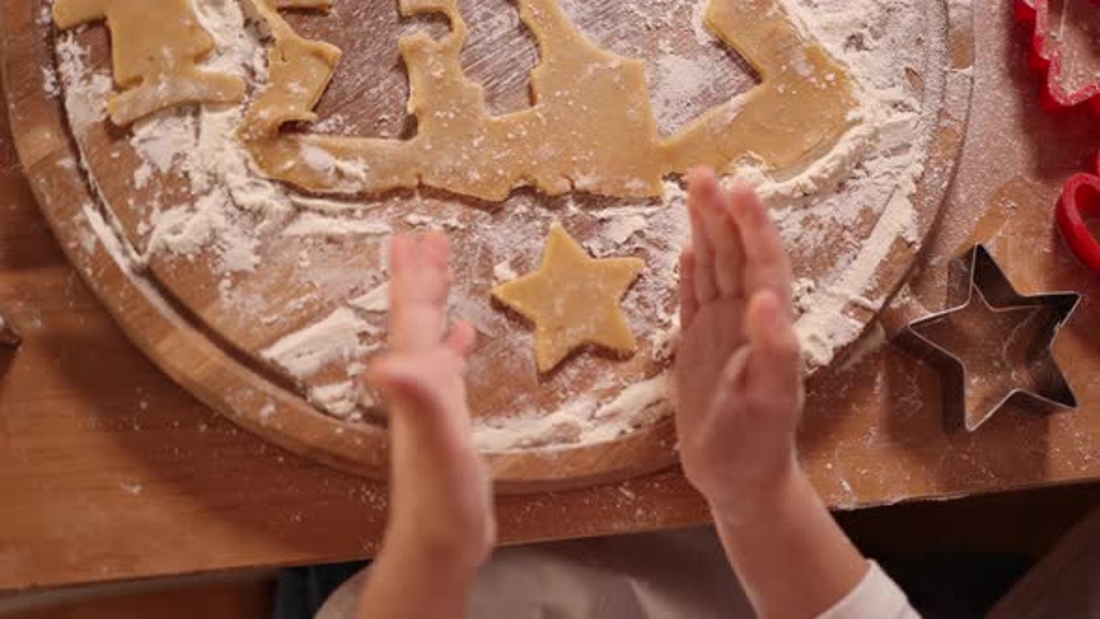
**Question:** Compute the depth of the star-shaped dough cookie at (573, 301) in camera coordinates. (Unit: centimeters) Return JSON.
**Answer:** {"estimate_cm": 58}

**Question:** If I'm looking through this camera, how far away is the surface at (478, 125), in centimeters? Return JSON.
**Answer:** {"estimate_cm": 60}

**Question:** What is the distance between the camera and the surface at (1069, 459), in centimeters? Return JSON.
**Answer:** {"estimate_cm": 59}

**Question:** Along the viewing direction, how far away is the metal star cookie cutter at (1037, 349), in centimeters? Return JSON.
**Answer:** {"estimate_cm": 59}

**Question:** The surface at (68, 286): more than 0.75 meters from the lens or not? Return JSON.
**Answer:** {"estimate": false}

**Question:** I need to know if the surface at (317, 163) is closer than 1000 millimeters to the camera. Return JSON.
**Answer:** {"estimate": true}

